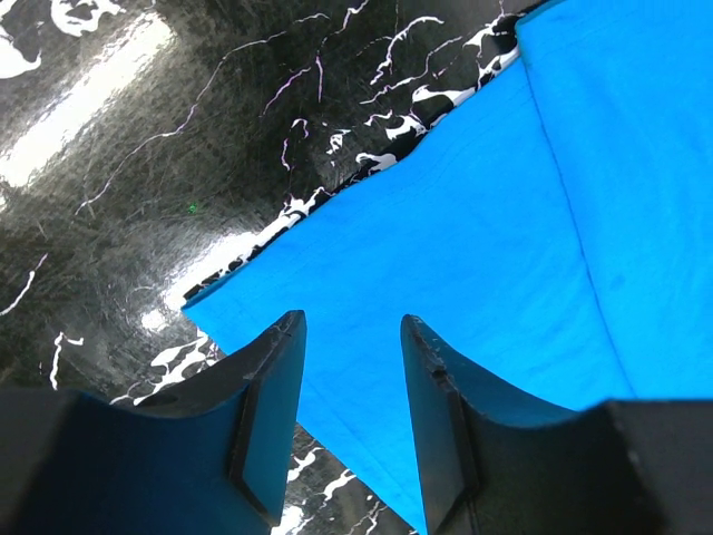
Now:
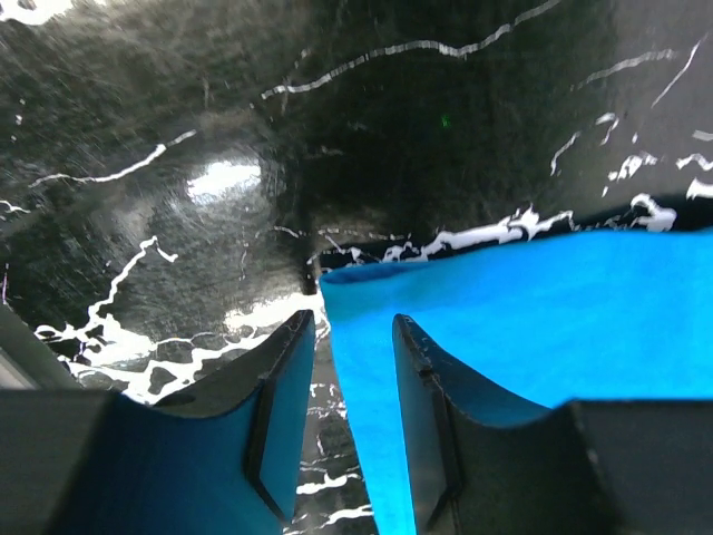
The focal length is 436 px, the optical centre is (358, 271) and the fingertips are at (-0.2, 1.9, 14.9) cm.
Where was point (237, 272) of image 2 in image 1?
[130, 331]
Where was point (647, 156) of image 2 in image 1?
[342, 130]
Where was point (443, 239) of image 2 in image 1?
[250, 243]
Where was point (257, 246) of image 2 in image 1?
[131, 307]
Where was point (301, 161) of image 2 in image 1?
[124, 239]
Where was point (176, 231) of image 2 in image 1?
[73, 322]
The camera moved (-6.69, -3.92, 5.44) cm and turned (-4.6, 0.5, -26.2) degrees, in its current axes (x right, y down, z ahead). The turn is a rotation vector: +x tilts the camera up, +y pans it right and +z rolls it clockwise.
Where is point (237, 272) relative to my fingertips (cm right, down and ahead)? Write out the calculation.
Match in image 1: (130, 331)
Lens distortion: small
Without the rotation = (130, 331) rotated by (4.6, -0.5, 26.2) degrees = (130, 189)
Disparity in x = 130 − 237 = -107 px
Pixels from centre = 130 − 358 = -228 px
Depth = (focal length × move right − pixels from centre × move ahead) / disparity = (436 × (-6.69) − (-228) × 5.44) / (-107) = (-2916.84 − (-1240.32)) / (-107) = -1676.52 / (-107) = 15.7 cm
Right of the camera = (x − centre x) × depth / focal length = (237 − 358) × 15.7 / 436 = -4.4 cm
Down from the camera = (y − centre y) × depth / focal length = (272 − 271) × 15.7 / 436 = 0.0 cm
From the fingertips = (right, down, depth) − fingertips = (-4.4, 0.0, 15.7) − (-0.2, 1.9, 14.9) = (-4.2, -1.9, 0.8) cm
Between the fingers? no
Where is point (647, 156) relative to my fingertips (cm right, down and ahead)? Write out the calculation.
Match in image 1: (342, 130)
Lens distortion: small
Without the rotation = (342, 130) rotated by (4.6, -0.5, 26.2) degrees = (412, 98)
Disparity in x = 412 − 647 = -235 px
Pixels from centre = 412 − 358 = 54 px
Depth = (focal length × move right − pixels from centre × move ahead) / disparity = (436 × (-6.69) − 54 × 5.44) / (-235) = (-2916.84 − 293.76) / (-235) = -3210.6 / (-235) = 13.7 cm
Right of the camera = (x − centre x) × depth / focal length = (647 − 358) × 13.7 / 436 = 9.1 cm
Down from the camera = (y − centre y) × depth / focal length = (156 − 271) × 13.7 / 436 = -3.6 cm
From the fingertips = (right, down, depth) − fingertips = (9.1, -3.6, 13.7) − (-0.2, 1.9, 14.9) = (9.3, -5.5, -1.2) cm
Between the fingers? no
